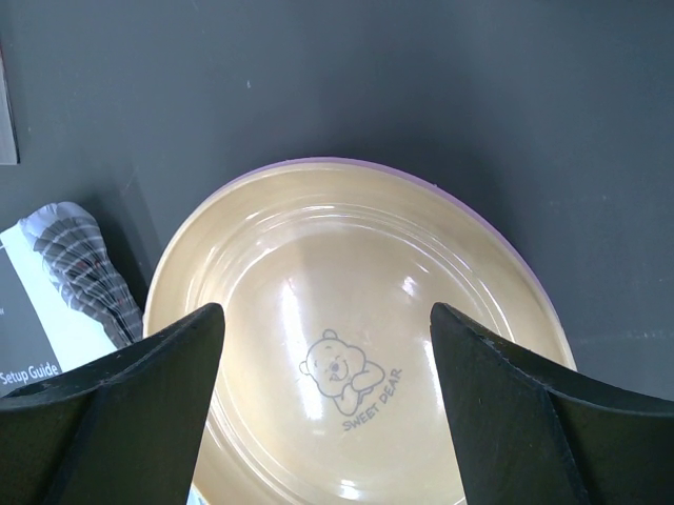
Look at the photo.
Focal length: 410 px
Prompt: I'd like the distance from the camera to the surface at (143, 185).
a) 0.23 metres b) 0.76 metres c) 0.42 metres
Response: a)

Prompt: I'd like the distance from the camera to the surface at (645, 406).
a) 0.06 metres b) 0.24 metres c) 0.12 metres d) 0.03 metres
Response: a)

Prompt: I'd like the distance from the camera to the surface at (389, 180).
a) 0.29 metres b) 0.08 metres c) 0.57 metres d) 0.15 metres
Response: d)

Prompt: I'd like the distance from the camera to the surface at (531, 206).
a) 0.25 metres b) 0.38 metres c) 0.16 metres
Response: c)

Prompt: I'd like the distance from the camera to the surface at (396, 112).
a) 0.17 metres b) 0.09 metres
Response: a)

